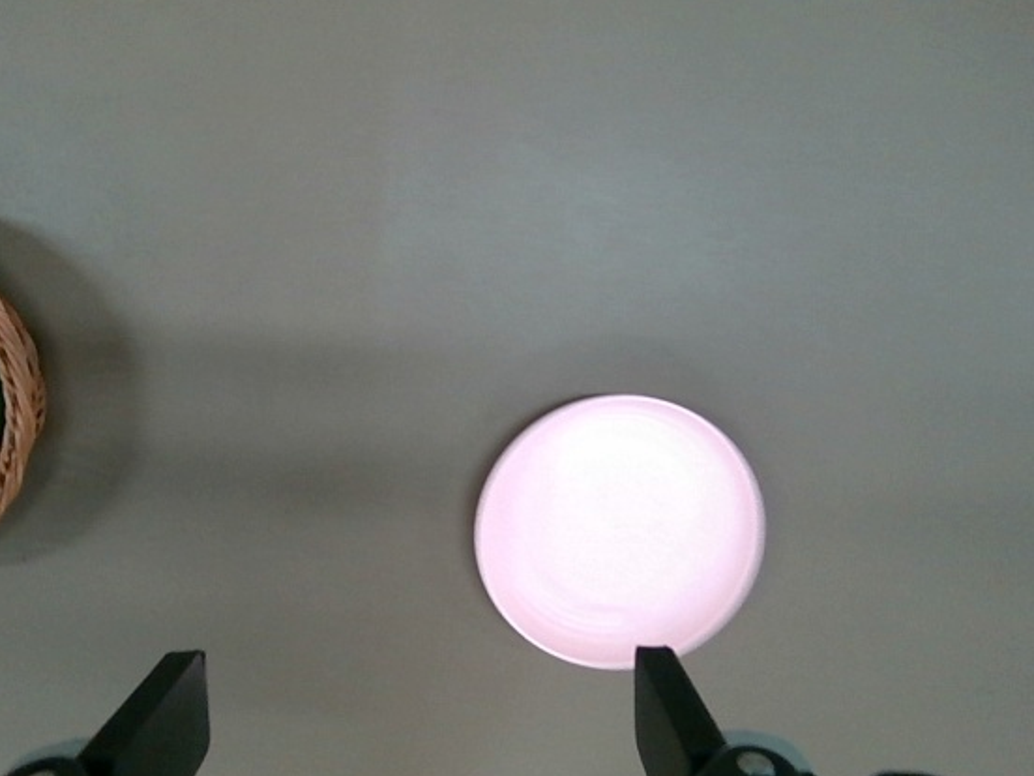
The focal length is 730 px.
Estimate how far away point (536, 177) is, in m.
0.480
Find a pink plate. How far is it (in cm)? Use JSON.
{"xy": [620, 529], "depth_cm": 51.4}
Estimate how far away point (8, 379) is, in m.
0.430
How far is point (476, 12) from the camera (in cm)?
46.3
